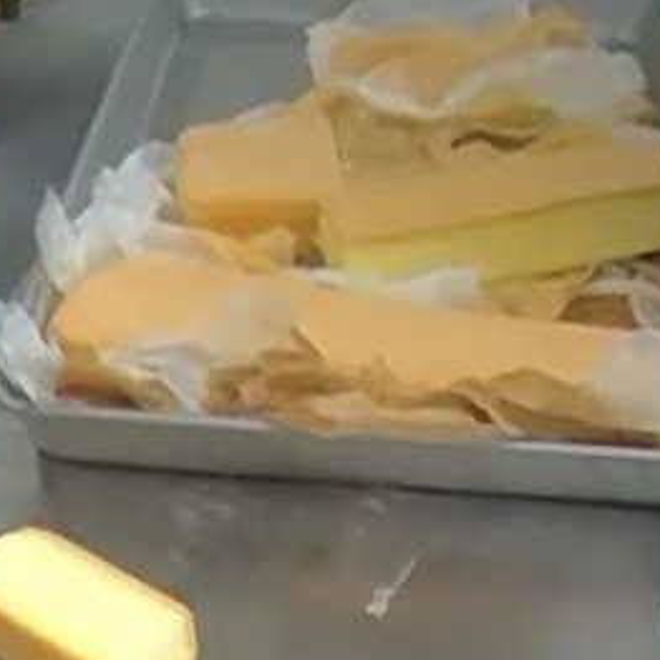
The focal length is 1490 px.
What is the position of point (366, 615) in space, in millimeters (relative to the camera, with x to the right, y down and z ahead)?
(17, 136, 702)

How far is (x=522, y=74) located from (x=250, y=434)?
0.45m

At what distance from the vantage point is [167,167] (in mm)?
979

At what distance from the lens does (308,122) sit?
993 millimetres

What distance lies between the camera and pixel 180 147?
0.99 meters

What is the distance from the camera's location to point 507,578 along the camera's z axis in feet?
2.38

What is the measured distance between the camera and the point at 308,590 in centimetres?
71.9

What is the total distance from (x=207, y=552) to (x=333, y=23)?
0.48 m

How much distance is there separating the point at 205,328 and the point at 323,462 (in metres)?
0.10

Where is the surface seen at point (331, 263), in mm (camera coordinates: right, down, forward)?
(1, -40, 902)

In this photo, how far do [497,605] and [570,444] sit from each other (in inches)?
3.38

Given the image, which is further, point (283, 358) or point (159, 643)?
point (283, 358)

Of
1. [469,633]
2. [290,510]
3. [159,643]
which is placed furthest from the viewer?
[290,510]

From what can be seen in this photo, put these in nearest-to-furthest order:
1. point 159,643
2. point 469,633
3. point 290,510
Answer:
point 159,643 → point 469,633 → point 290,510

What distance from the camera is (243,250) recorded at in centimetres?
89.2

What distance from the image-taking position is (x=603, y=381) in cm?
72.2

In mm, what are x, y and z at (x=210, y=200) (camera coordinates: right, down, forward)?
(-76, -82, 956)

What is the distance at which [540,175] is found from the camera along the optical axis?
1.03 metres

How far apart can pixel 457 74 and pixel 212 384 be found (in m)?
0.45

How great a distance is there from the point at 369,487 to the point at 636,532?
0.14 metres

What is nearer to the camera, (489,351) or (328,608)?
(328,608)

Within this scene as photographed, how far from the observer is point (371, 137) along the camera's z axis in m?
1.05

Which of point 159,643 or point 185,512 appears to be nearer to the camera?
point 159,643
